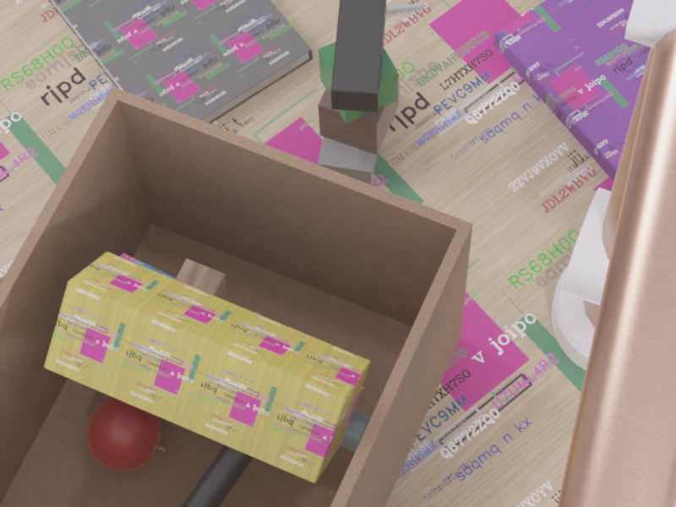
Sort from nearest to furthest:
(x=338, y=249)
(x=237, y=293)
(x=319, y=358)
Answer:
(x=319, y=358), (x=338, y=249), (x=237, y=293)

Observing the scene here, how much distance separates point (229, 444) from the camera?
123.5 centimetres

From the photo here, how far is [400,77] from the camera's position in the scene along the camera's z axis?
1601 mm

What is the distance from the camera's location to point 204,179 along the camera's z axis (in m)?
1.406

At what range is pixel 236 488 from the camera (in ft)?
4.706

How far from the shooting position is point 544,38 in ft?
5.215

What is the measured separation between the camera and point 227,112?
62.54 inches

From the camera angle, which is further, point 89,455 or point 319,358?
point 89,455

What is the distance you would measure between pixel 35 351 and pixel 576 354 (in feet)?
1.464

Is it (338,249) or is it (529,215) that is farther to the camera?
(529,215)

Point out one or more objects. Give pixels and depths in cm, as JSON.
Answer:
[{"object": "block", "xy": [358, 55], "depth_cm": 142.3}]

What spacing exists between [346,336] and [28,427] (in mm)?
278

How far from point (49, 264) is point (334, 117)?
12.00 inches

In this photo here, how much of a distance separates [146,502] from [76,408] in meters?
0.104

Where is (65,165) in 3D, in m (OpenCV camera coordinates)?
(-0.246, -0.080, 1.570)

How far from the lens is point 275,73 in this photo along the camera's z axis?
1.592 metres

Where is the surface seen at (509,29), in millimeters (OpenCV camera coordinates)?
(157, -205, 1594)

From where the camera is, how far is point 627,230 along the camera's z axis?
1038mm
